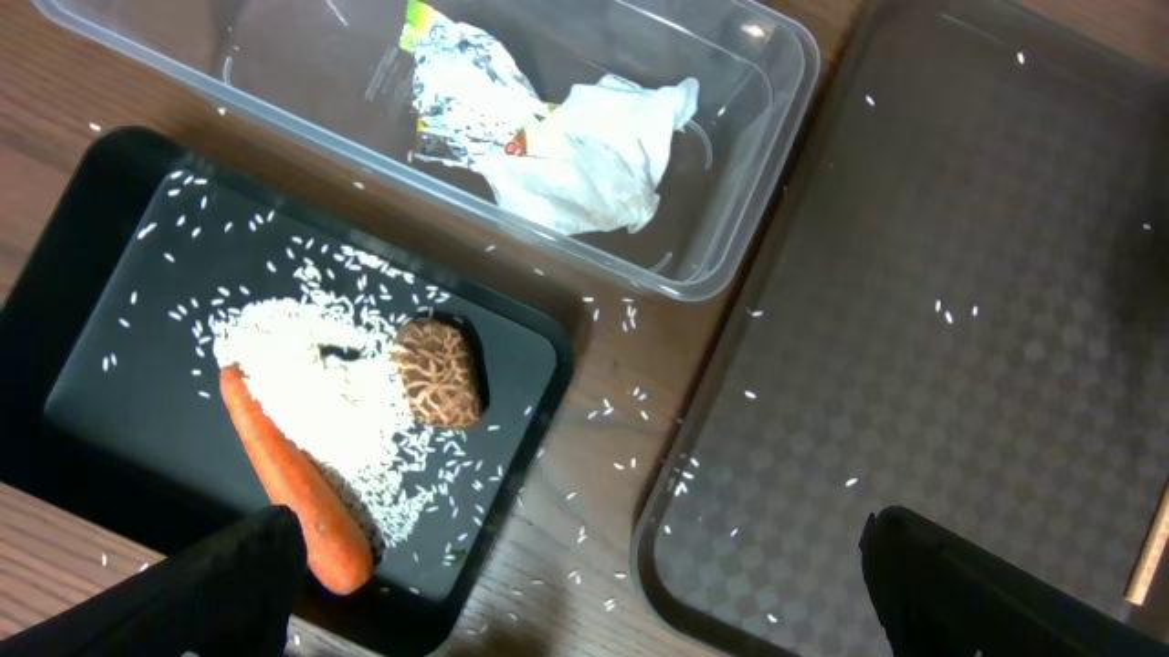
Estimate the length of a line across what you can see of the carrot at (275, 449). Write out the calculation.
True size ~ 14.0 cm
Opposite edges: (227, 369), (358, 586)
Size in the image = sqrt((358 - 227)**2 + (586 - 369)**2) = 253 px
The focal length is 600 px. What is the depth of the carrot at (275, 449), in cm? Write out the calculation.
Depth = focal length * true size / size in the image = 600 * 14.0 / 253 = 33.2 cm
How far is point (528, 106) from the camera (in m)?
0.327
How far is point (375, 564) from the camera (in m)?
0.331
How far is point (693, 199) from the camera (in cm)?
33.9
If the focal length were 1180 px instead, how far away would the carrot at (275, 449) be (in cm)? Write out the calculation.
Depth = focal length * true size / size in the image = 1180 * 14.0 / 253 = 65.3 cm
